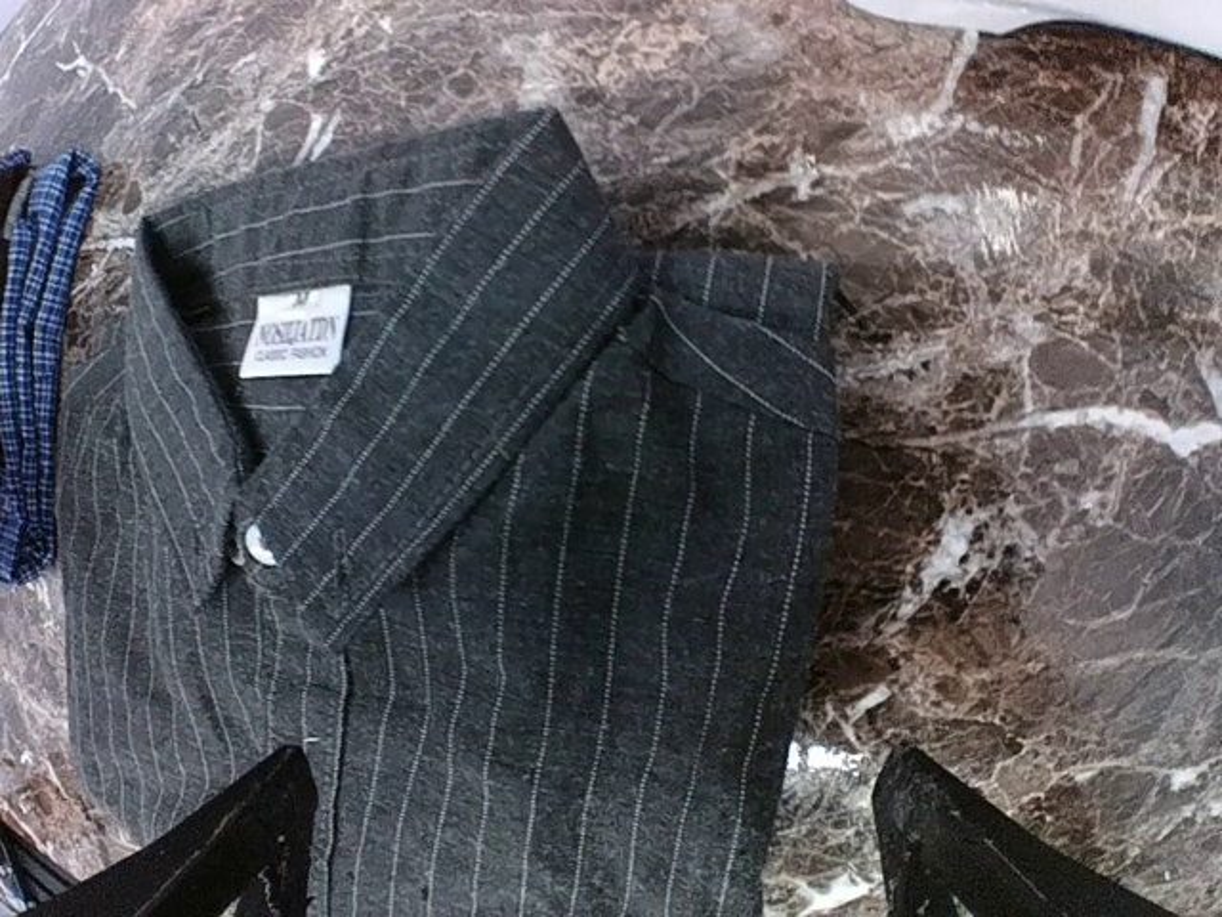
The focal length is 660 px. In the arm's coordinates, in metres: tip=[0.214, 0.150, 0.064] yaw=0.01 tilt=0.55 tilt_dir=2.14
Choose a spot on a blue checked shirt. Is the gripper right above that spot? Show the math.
Blue checked shirt: pixel (48, 228)
Spot straight below the gripper: (646, 720)
Gap right in the picture ≈ -0.285 m
Gap up in the picture ≈ 0.165 m
Picture right, in the arm's axes = (cos(yaw), sin(yaw)) = (cos(0.01), sin(0.01)) = (1.000, 0.010)
Picture up, in the arm's axes = (-sin(yaw), cos(yaw)) = (-0.010, 1.000)
Move = gap right × picture right + gap up × picture up = -0.285 × (1.000, 0.010) + 0.165 × (-0.010, 1.000) = (-0.287, 0.162) m
Target = tip + move = (0.214, 0.150) + (-0.287, 0.162) = (-0.073, 0.312) m
Length of the move = √((-0.287)² + 0.162²) = 0.330 m
Lined up (within 0.02 m)? 0.330 ≥ 0.02, so no
